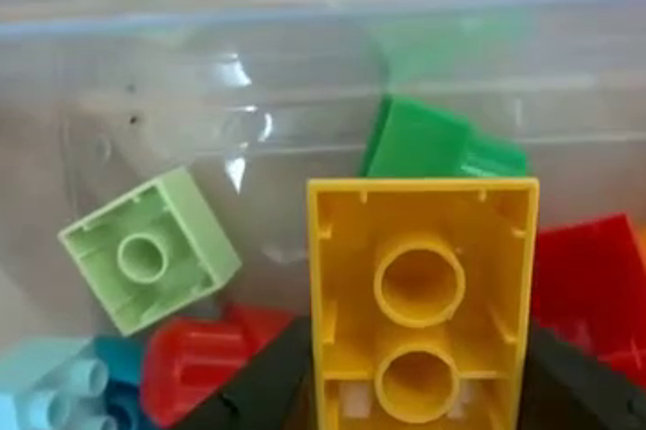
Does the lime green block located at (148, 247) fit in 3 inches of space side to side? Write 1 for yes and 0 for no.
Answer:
1
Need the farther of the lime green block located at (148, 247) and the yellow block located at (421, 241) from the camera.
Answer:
The lime green block.
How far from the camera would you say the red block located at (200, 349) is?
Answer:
14.2 centimetres.
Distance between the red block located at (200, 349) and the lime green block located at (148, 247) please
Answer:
3.1 centimetres.
